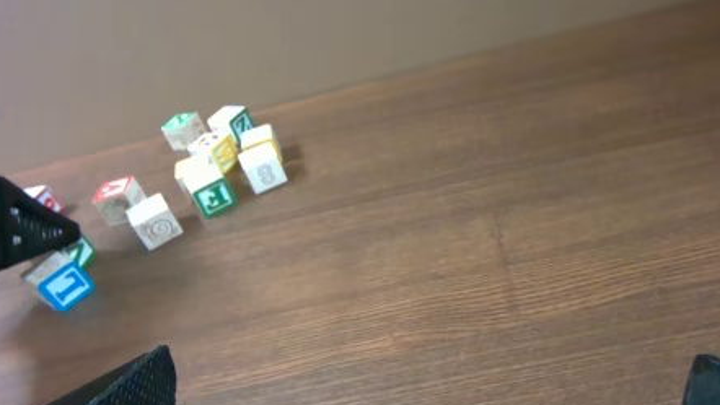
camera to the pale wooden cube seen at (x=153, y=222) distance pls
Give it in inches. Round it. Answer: 17
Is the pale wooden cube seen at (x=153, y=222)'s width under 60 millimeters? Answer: yes
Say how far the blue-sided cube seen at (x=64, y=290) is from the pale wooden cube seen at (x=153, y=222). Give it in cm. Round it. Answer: 8
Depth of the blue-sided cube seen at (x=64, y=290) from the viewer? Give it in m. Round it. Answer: 0.39
